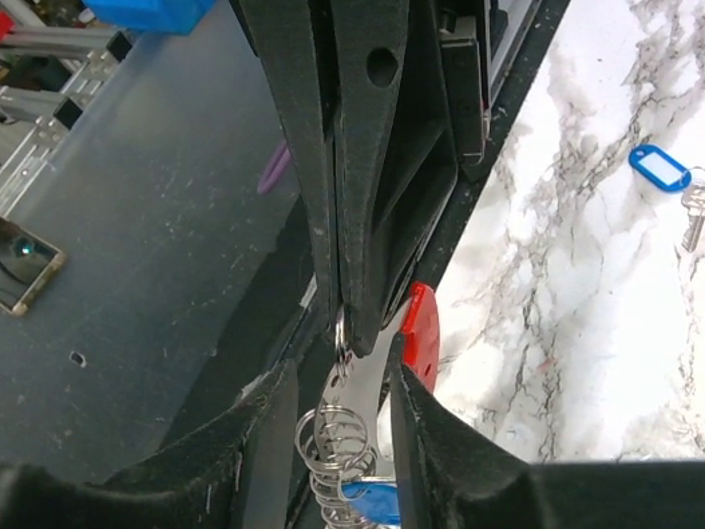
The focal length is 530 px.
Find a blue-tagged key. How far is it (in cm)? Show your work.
Location: (669, 174)
Edges: (634, 150), (685, 187)
Apparent size = √((685 - 634)² + (187 - 150)²) = 63 px
Real size ≈ 4.6 cm
Depth = focal length · real size / apparent size = 530 · 4.6 / 63 = 38.7 cm
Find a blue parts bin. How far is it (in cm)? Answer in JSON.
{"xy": [166, 7], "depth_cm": 61.6}
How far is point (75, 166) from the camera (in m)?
0.615
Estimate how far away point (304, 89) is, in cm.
14.0
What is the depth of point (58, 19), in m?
1.779
